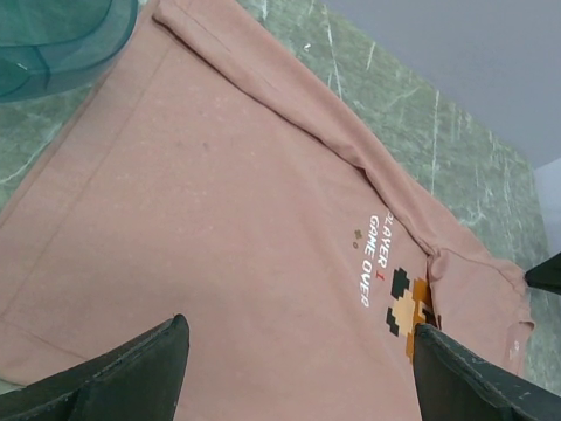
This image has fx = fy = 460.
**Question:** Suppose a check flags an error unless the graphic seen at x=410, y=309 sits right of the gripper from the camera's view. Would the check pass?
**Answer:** yes

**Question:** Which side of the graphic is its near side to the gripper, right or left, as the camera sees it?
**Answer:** left

